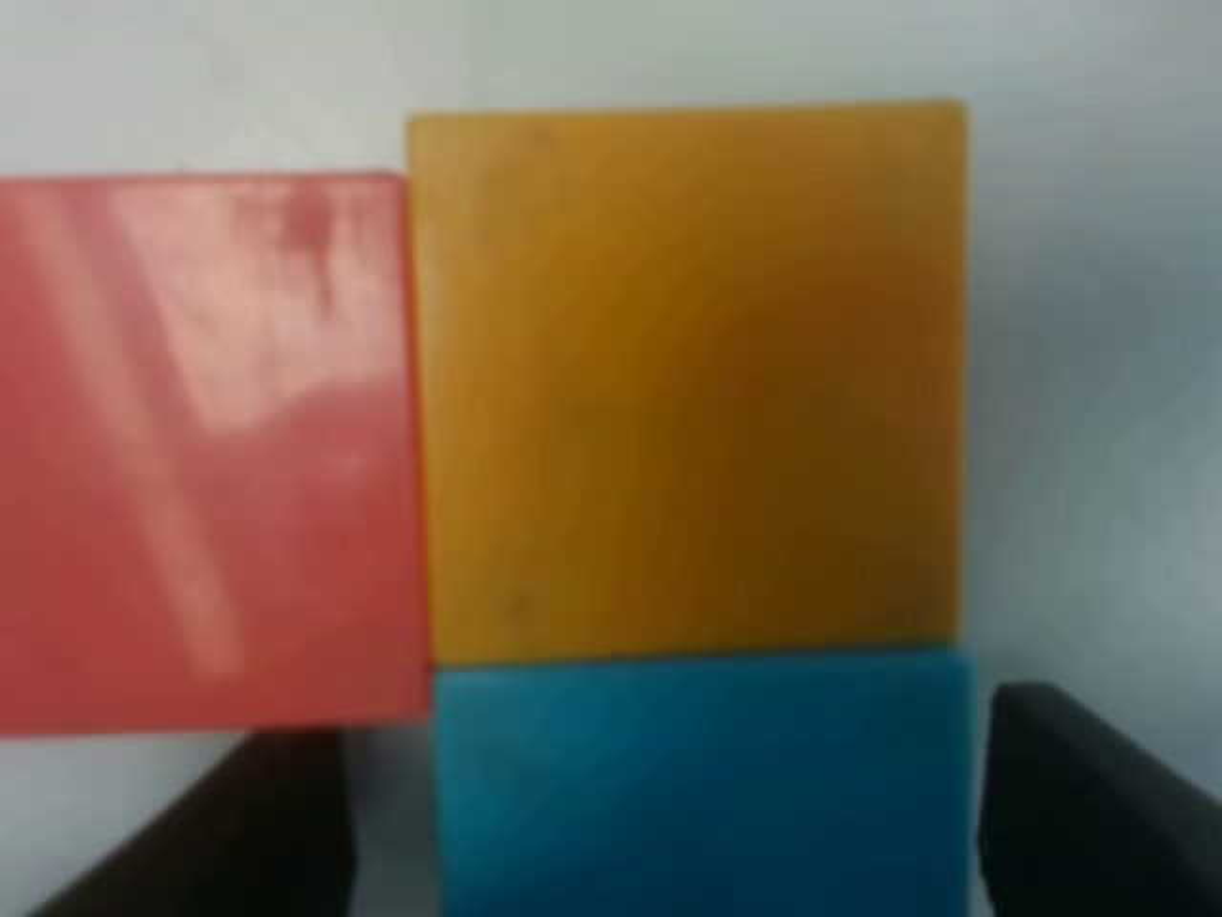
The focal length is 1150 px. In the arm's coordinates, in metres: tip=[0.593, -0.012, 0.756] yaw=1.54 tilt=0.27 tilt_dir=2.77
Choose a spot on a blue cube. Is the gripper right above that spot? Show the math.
Blue cube: at (760, 784)
Spot straight below the gripper: (651, 761)
Gap right in the picture ≈ 0.005 m
Gap up in the picture ≈ 0.009 m (measured parallel to the ground, though from here the point appears below the landing spot)
Picture right, in the arm's axes = (cos(yaw), sin(yaw)) = (cos(1.54), sin(1.54)) = (0.031, 1.000)
Picture up, in the arm's axes = (-sin(yaw), cos(yaw)) = (-1.000, 0.031)
Move = gap right × picture right + gap up × picture up = 0.005 × (0.031, 1.000) + 0.009 × (-1.000, 0.031) = (-0.009, 0.005) m
Goal = tip + move = (0.593, -0.012) + (-0.009, 0.005) = (0.584, -0.007) m
Distance to move = √((-0.009)² + 0.005²) = 0.010 m
Lined up (within 0.02 m)? 0.010 < 0.02, so yes
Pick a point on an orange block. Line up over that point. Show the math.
Orange block: at (690, 342)
Spot straight below the gripper: (651, 761)
Gap right in the picture ≈ 0.000 m
Gap up in the picture ≈ 0.044 m
Picture right, in the arm's axes = (cos(yaw), sin(yaw)) = (cos(1.54), sin(1.54)) = (0.031, 1.000)
Picture up, in the arm's axes = (-sin(yaw), cos(yaw)) = (-1.000, 0.031)
Move = gap right × picture right + gap up × picture up = 0.000 × (0.031, 1.000) + 0.044 × (-1.000, 0.031) = (-0.044, 0.001) m
Goal = tip + move = (0.593, -0.012) + (-0.044, 0.001) = (0.549, -0.011) m
Distance to move = √((-0.044)² + 0.001²) = 0.044 m
Lined up before moving (within 0.02 m)? 0.044 ≥ 0.02, so no
